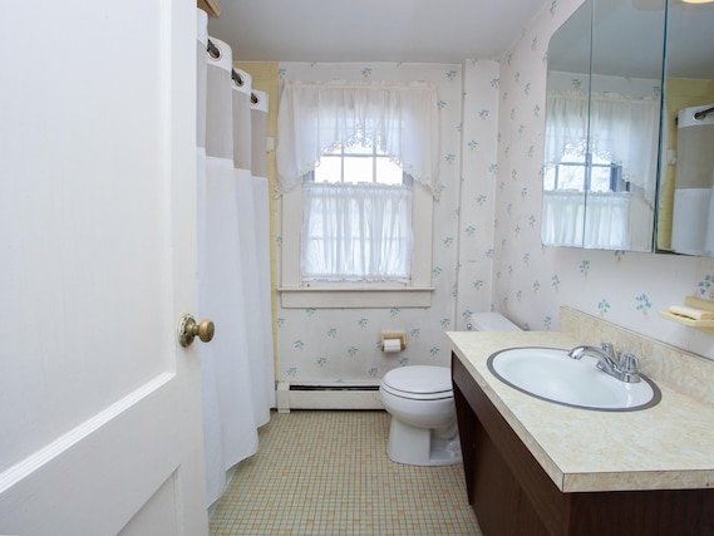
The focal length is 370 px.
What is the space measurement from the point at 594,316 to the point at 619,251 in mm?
286

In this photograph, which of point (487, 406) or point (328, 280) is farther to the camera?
point (328, 280)

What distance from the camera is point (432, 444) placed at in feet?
6.46

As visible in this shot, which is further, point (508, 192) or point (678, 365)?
point (508, 192)

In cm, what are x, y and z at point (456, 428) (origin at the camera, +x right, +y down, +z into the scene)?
(55, 88, 199)

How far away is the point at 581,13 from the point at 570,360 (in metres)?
1.23

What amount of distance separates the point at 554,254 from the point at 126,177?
1.61 meters

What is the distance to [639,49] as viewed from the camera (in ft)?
3.39

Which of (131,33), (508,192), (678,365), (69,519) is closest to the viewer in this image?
(69,519)

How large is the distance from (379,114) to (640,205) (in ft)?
5.24

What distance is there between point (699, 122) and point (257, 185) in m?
1.82

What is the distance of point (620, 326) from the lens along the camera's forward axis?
1.18 meters

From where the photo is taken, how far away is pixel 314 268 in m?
2.39

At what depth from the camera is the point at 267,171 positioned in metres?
2.26

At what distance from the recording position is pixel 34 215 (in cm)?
46

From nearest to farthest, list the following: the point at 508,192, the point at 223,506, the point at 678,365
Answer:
1. the point at 678,365
2. the point at 223,506
3. the point at 508,192

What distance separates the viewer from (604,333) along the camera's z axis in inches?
48.6

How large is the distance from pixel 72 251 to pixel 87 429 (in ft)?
0.83

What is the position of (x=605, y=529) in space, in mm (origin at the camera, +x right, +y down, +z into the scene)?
(451, 473, 648)

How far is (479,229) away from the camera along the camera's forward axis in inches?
91.0

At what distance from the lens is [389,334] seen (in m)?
2.38

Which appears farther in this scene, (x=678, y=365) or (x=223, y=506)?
(x=223, y=506)

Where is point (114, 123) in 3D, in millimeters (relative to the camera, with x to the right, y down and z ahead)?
(-378, -226, 588)
